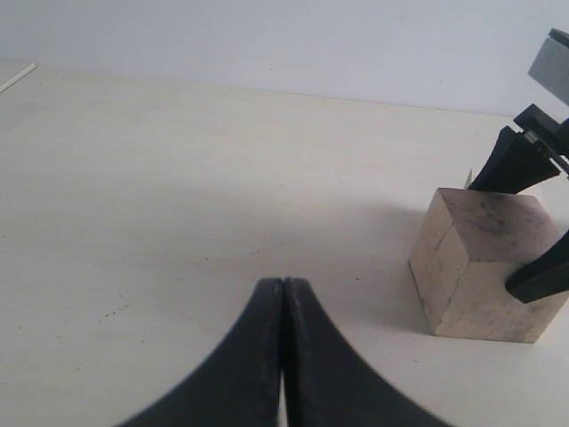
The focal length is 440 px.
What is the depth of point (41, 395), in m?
0.27
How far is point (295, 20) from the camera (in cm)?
61.0
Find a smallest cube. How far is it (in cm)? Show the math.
Location: (476, 236)
Endpoints: (484, 339), (495, 193)
Size in the image = √((495 - 484)² + (339 - 193)²) = 146 px
Actual size ≈ 10.7 cm
Depth = focal length · actual size / size in the image = 440 · 10.7 / 146 = 32.2 cm
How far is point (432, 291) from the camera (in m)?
0.32
